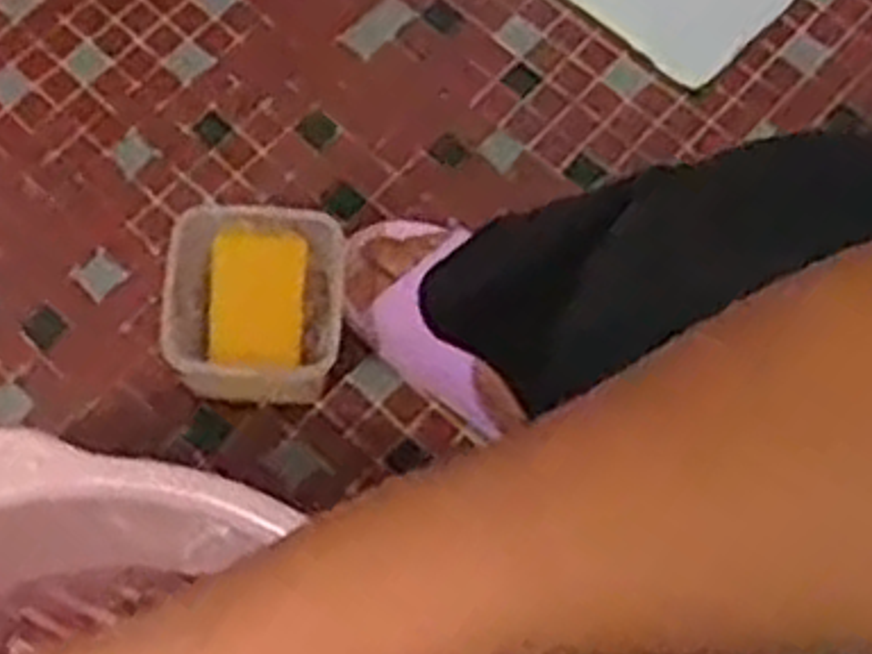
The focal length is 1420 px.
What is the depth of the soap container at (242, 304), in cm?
86.1
